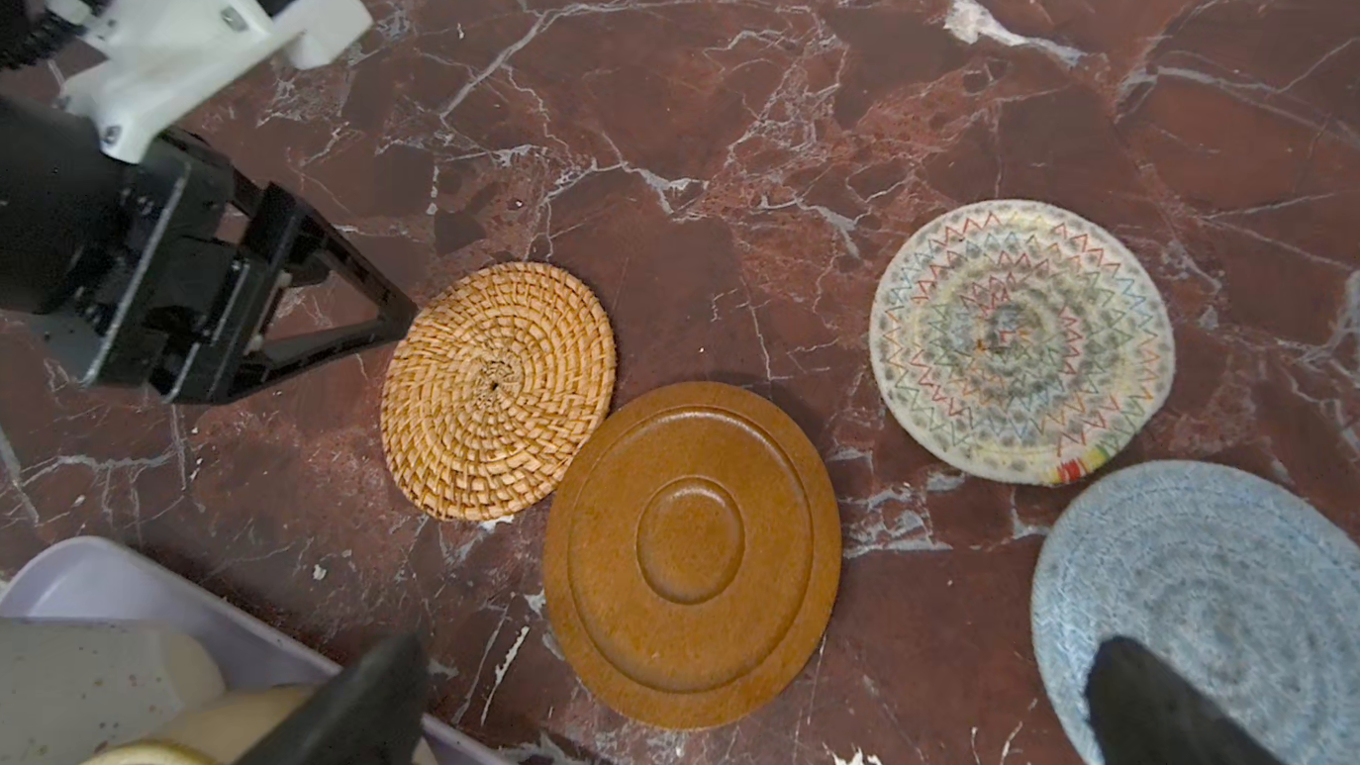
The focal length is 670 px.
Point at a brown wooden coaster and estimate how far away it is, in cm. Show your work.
Position in the image: (689, 564)
Edges: (547, 534), (839, 576)
Size in pixels = sqrt((839 - 547)^2 + (576 - 534)^2) = 295 px
Real size ≈ 10.8 cm
Depth = focal length * real size / size in pixels = 670 * 10.8 / 295 = 24.5 cm
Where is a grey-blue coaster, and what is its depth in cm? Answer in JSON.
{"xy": [1191, 560], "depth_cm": 21.3}
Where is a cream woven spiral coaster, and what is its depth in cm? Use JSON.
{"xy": [498, 387], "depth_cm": 28.6}
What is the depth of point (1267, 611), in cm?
20.4
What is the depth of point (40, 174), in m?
0.18
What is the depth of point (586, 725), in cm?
23.3
